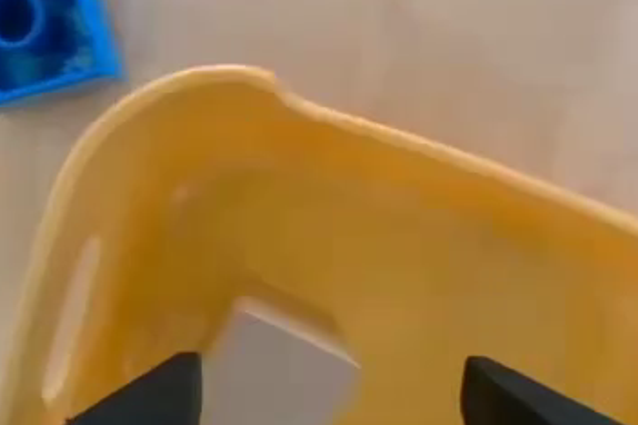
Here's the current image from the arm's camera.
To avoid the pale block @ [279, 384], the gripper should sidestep right.
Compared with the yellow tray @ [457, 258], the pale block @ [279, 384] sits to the left in the photo.
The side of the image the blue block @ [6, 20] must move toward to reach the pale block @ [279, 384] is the right.
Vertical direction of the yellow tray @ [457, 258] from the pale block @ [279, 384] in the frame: up
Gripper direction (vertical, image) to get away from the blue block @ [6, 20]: down.
